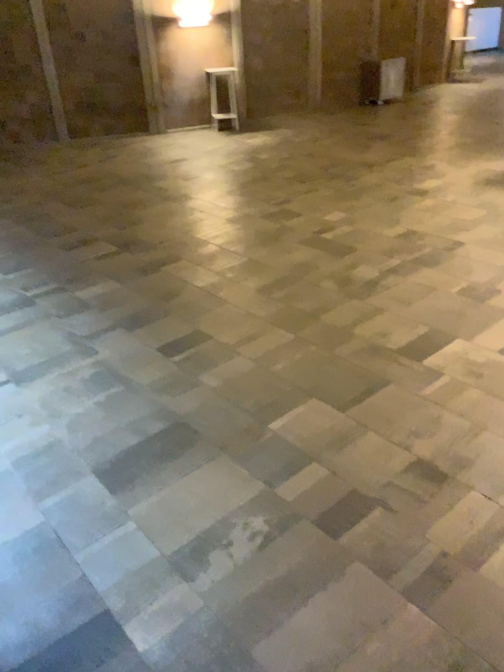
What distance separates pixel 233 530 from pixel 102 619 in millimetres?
653

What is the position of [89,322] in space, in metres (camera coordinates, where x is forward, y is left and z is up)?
(4.40, 1.28, 0.05)

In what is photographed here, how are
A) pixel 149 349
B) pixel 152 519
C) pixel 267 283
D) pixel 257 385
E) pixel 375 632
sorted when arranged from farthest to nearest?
1. pixel 267 283
2. pixel 149 349
3. pixel 257 385
4. pixel 152 519
5. pixel 375 632

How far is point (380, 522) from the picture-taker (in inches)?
99.1

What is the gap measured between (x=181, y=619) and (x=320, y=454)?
1115 millimetres

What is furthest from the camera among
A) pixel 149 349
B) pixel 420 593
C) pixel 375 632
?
pixel 149 349

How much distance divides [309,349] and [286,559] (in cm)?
174

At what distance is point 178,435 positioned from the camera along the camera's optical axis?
3.14 m

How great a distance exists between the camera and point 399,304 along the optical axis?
4383 millimetres

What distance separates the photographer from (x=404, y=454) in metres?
2.90

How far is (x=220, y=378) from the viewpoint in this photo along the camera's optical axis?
362cm

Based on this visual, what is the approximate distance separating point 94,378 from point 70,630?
70.9 inches

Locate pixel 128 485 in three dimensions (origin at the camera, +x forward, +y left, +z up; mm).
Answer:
(2812, 620, -796)

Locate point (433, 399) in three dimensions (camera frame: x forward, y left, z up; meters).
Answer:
(3.30, -1.08, -0.42)

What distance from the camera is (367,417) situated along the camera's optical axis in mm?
3189

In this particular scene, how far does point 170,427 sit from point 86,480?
556 millimetres

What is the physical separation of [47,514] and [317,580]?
1319mm

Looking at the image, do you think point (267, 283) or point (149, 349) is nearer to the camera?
point (149, 349)

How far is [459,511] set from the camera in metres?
2.54

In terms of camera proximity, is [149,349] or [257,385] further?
[149,349]

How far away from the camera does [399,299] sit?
4.46 m

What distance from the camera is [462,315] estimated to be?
4176 millimetres
